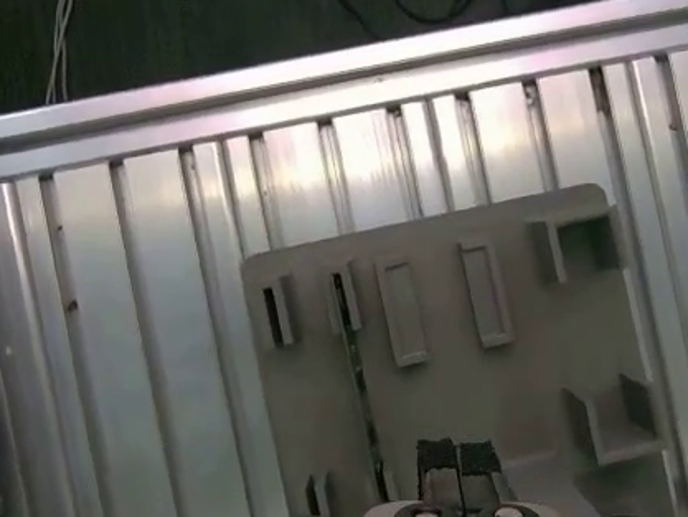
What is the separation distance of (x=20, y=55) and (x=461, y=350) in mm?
1185

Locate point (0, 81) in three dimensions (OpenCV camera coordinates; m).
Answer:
(-0.629, -0.327, 1.250)

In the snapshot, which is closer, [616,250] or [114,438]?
[616,250]

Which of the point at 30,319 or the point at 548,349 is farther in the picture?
the point at 30,319

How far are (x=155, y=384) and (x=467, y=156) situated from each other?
21.8 centimetres

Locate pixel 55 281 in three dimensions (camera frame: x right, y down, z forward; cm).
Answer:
(-16.1, 1.2, 38.6)

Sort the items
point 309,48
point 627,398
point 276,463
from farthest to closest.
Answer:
point 309,48
point 276,463
point 627,398

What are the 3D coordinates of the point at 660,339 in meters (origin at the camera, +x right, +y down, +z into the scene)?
(0.182, 0.047, 0.361)

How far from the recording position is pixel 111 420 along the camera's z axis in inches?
15.10

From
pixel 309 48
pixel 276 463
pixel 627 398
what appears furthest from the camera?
pixel 309 48

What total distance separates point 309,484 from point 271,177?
168 mm

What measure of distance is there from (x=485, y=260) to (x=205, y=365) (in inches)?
6.57

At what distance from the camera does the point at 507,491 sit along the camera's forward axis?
13.9cm

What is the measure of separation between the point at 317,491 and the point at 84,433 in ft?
0.45

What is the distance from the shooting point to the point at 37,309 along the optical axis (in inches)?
15.22

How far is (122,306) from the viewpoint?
382 mm

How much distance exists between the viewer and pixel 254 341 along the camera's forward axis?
1.229 ft

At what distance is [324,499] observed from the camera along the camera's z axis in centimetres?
34.7

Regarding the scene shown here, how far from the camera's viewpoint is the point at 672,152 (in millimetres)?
358

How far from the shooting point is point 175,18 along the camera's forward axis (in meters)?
1.22

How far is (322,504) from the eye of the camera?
13.61 inches

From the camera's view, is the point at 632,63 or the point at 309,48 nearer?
the point at 632,63

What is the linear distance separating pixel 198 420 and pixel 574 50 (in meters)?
0.30
